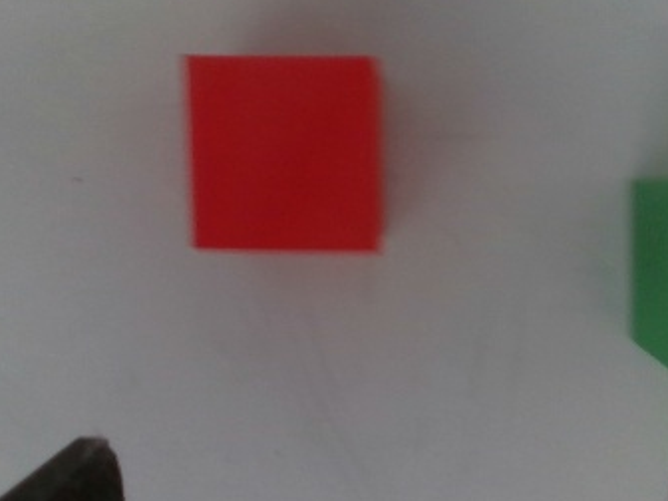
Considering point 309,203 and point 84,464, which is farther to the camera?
point 309,203

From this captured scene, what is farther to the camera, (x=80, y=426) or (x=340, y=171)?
(x=80, y=426)

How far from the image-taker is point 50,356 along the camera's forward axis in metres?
0.29

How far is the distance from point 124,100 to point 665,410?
7.66 inches

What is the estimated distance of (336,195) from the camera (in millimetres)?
227

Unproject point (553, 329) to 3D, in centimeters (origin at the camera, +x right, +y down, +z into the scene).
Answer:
(6.9, 2.5, 28.1)

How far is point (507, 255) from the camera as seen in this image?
280mm

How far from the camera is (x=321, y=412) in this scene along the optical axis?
28.7 centimetres

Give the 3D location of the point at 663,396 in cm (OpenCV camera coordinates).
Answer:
(10.3, 4.6, 28.1)

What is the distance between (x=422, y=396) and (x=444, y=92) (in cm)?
9.6

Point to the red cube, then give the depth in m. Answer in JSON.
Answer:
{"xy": [285, 152], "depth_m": 0.227}

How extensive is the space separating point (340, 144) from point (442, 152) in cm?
6.1

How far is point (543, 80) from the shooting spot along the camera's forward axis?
0.900 feet

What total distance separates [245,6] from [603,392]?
0.16m

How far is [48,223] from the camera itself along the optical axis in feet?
0.94

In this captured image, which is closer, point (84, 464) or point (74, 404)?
point (84, 464)

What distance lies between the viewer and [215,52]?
0.914 ft

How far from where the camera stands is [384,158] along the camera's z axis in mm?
279
